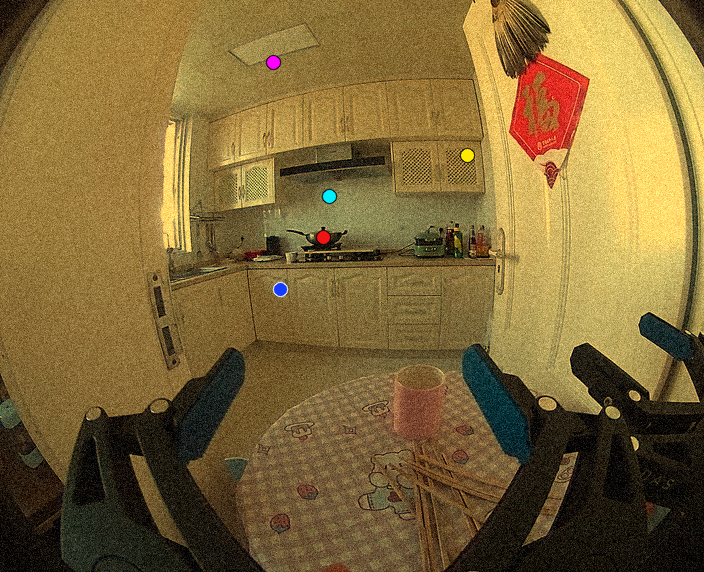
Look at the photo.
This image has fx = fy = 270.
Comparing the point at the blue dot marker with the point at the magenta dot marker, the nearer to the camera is the point at the magenta dot marker.
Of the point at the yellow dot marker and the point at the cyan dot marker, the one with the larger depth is the point at the cyan dot marker.
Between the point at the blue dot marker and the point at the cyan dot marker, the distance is one hundred centimetres.
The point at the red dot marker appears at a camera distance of two hundred twenty-eight centimetres.
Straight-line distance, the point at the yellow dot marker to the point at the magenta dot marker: one hundred seventy centimetres.
